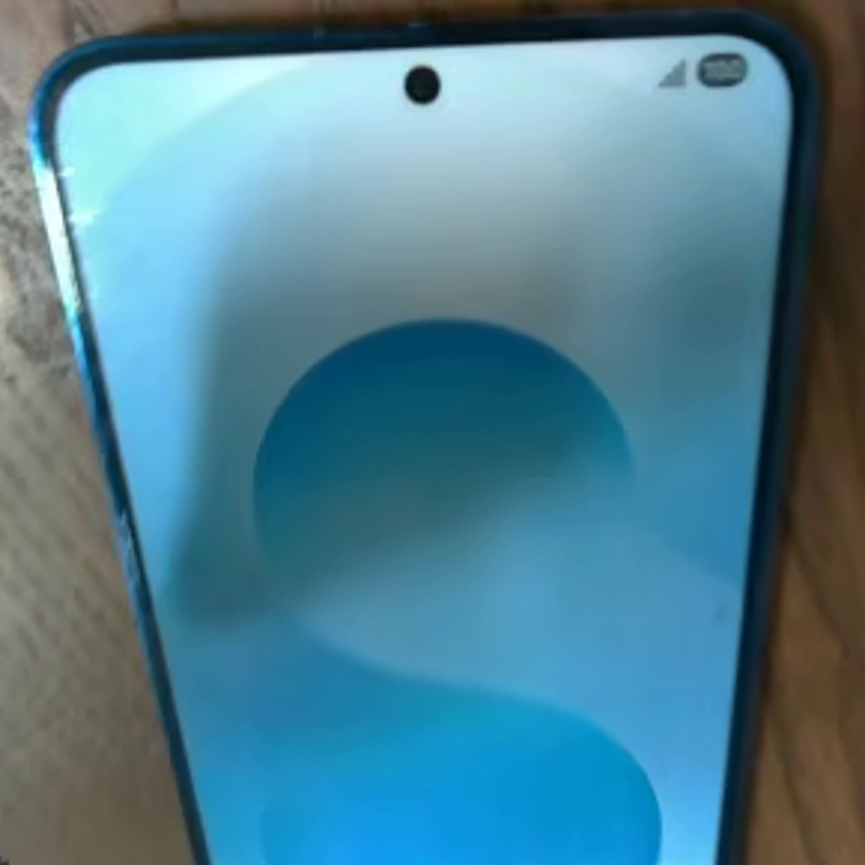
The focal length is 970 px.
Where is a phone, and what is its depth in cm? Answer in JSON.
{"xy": [433, 237], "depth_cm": 9.9}
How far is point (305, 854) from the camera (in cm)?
13.6
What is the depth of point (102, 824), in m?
0.143
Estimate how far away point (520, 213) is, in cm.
9.9
